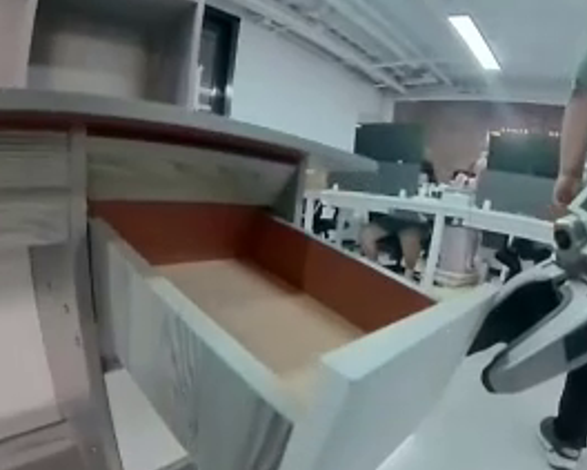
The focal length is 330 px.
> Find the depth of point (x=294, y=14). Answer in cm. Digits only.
349.5
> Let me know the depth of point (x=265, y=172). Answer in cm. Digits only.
33.9
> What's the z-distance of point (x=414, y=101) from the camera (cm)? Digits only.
489.1
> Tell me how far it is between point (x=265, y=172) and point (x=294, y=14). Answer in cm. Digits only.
390.7
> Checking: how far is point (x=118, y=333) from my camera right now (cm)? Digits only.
19.2
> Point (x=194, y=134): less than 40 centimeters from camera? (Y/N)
Y
